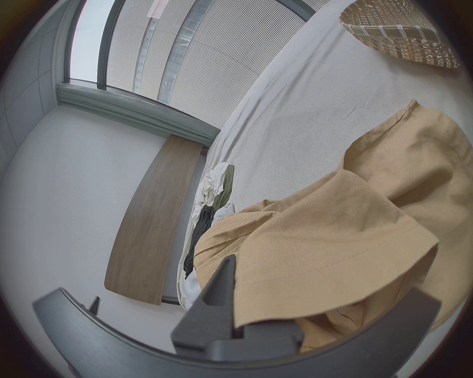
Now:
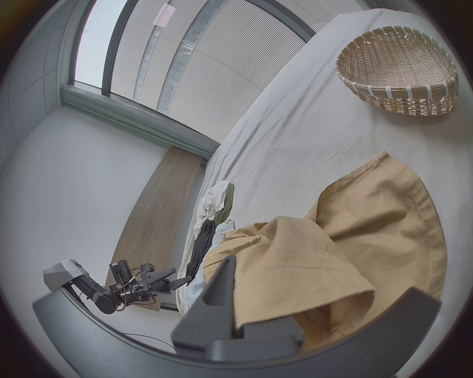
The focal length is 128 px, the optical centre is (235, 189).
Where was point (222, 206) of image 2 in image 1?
[221, 189]
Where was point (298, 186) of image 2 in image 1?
[311, 152]
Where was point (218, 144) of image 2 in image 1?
[219, 130]
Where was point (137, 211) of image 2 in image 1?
[135, 202]
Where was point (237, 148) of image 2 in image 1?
[237, 129]
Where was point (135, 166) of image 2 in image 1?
[133, 156]
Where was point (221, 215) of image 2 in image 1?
[221, 200]
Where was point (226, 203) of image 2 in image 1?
[225, 186]
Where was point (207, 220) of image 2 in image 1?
[205, 206]
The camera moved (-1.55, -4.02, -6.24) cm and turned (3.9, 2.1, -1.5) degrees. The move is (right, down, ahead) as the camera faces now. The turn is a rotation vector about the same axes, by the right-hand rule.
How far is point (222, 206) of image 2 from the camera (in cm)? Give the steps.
In image 1: (221, 189)
Lens distortion: small
Without the rotation = (221, 189) rotated by (-3.9, -2.1, 1.5) degrees = (216, 197)
Disparity in y = 197 - 206 = -9 px, too small to triangulate
Depth ~ 53.9 cm
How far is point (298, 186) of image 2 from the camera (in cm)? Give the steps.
In image 1: (311, 152)
Lens distortion: too large to triangulate
Depth ~ 26.7 cm
